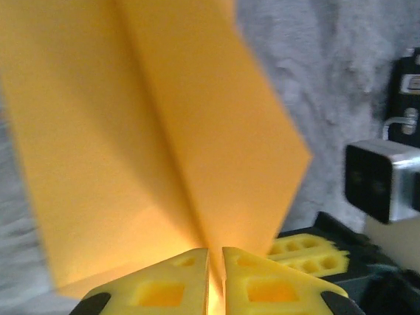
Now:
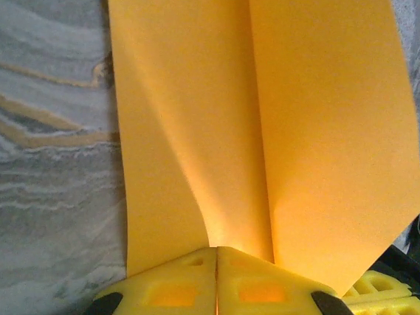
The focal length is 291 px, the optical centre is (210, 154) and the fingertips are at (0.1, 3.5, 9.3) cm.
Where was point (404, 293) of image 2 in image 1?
[327, 248]
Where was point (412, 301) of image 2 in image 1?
[332, 252]
